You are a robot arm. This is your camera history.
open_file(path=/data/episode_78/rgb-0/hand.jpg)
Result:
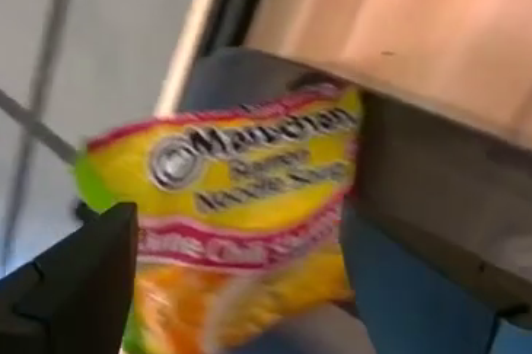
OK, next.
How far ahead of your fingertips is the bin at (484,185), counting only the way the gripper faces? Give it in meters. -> 0.095 m
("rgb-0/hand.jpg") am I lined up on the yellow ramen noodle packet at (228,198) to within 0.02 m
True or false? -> false
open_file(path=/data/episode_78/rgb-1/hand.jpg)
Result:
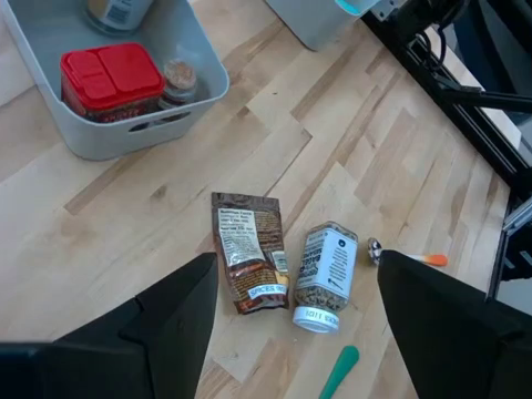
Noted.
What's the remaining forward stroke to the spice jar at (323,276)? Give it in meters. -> 0.209 m
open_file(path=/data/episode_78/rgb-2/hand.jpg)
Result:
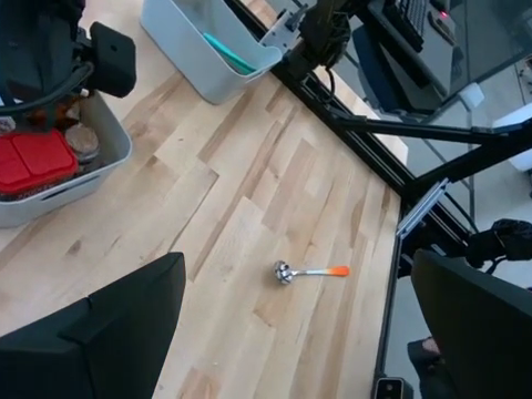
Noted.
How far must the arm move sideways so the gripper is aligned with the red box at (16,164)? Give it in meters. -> 0.212 m to the left
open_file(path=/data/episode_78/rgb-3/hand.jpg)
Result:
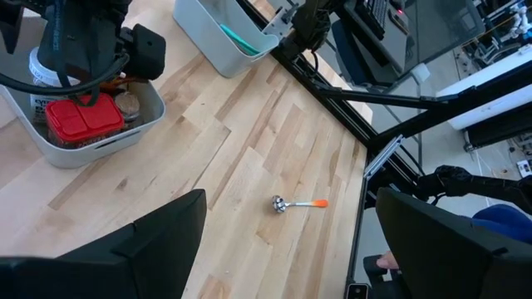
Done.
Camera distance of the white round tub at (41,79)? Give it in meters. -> 0.263 m
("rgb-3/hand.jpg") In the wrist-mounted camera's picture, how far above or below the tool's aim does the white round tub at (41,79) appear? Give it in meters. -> 0.033 m up
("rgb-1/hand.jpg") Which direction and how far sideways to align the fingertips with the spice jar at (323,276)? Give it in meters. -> 0.043 m to the right
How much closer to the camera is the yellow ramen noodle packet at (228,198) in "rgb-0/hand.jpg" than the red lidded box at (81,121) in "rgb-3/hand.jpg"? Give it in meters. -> 0.098 m
